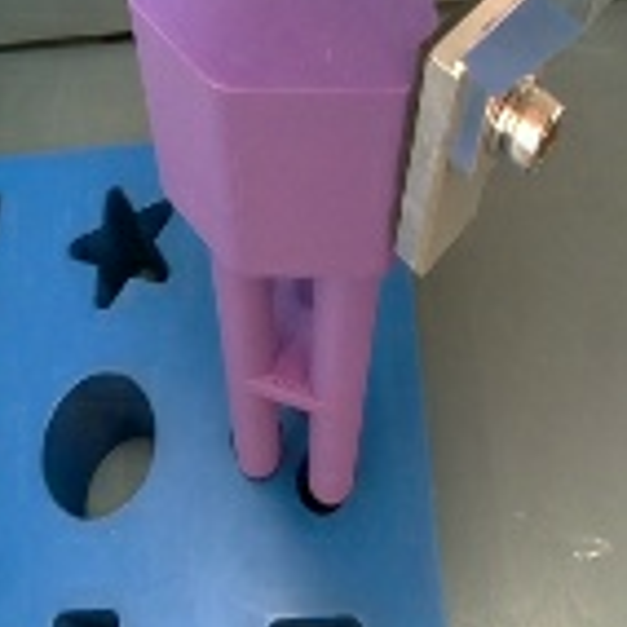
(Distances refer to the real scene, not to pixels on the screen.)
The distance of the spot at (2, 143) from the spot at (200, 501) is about twenty-three centimetres.
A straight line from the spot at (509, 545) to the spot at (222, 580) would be twelve centimetres long.
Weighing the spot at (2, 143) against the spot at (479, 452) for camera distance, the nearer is the spot at (479, 452).
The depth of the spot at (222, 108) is fourteen centimetres.
